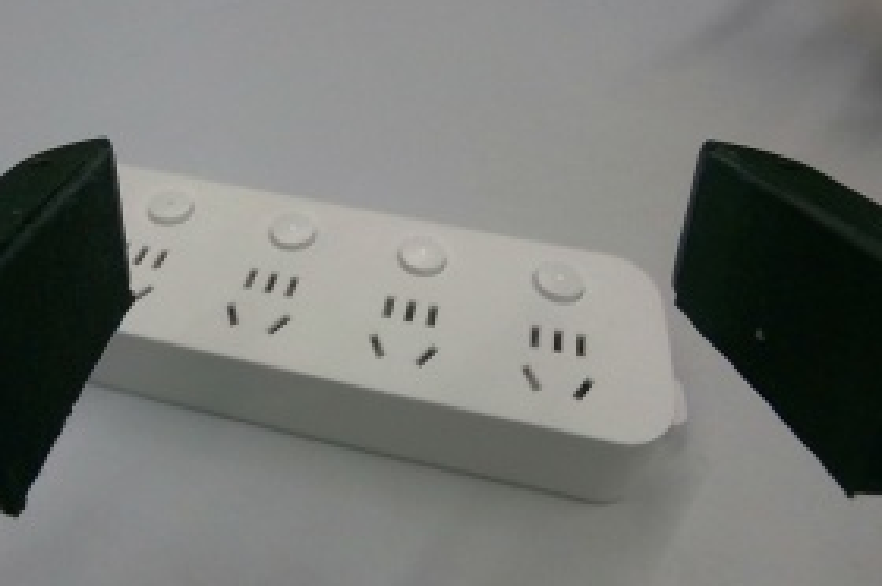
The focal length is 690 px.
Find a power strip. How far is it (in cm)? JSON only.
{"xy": [379, 329], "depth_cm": 19.4}
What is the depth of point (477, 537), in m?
0.181
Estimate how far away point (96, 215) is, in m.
0.091
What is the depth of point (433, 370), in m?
0.184
